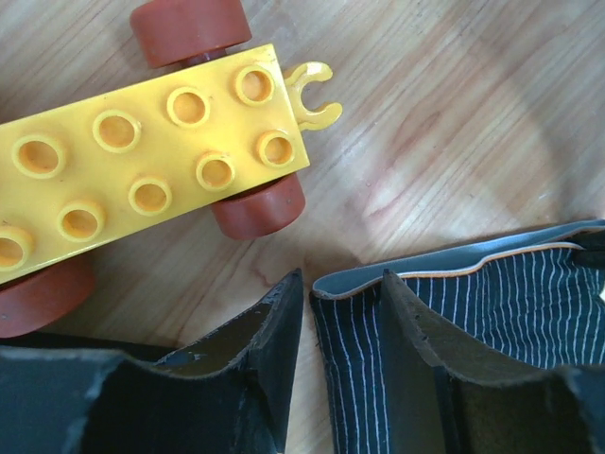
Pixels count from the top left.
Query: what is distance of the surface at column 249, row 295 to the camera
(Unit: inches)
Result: Around 6 inches.
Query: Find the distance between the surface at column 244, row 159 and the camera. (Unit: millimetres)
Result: Depth: 105 millimetres.
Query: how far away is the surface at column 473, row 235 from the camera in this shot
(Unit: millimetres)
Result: It's 170 millimetres away.
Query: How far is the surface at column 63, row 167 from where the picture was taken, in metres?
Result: It's 0.09 metres away.
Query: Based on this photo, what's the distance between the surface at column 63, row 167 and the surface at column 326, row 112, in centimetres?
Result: About 6 centimetres apart.
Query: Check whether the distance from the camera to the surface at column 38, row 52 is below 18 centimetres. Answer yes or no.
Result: yes
